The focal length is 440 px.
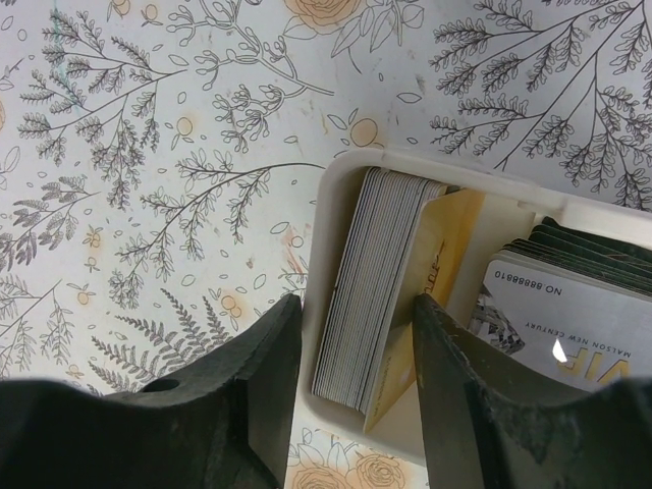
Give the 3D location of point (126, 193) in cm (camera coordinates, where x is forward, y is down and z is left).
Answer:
(25.0, -2.8, 10.8)

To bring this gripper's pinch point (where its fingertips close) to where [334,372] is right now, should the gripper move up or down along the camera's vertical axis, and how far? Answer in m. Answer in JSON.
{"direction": "down", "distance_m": 0.020}

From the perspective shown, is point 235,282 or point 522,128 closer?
point 522,128

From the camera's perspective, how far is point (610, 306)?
0.142m

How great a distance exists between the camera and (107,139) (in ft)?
0.806

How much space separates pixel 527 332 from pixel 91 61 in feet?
0.809

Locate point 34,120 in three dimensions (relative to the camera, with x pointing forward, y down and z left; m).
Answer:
(0.262, -0.070, 0.165)

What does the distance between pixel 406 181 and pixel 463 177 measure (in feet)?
0.049

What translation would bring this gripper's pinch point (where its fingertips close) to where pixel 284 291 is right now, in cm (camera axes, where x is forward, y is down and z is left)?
(7.8, 0.4, 3.1)

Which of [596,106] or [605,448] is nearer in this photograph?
[605,448]

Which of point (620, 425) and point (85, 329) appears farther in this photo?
point (85, 329)

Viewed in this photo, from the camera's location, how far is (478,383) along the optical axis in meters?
0.071

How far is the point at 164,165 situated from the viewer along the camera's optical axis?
23.6cm

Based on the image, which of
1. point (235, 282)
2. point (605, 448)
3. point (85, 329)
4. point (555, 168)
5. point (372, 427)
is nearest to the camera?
point (605, 448)

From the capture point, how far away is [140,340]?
0.274 metres

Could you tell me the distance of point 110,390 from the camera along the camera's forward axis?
0.034 meters

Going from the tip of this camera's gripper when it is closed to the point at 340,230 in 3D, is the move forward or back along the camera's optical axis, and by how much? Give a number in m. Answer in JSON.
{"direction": "back", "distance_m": 0.024}

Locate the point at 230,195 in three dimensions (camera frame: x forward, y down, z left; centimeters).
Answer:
(22.5, -2.5, 4.7)

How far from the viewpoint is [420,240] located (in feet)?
0.404

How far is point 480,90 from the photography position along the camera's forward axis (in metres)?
0.171

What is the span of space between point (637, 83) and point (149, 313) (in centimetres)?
26.3

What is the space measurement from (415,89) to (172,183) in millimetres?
134

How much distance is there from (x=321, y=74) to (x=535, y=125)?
0.092 meters

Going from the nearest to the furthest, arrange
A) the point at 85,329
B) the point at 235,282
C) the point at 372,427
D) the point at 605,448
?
1. the point at 605,448
2. the point at 372,427
3. the point at 235,282
4. the point at 85,329

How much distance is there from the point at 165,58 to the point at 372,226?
0.520 feet

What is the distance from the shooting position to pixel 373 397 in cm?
13.6

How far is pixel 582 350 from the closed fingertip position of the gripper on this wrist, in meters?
0.082
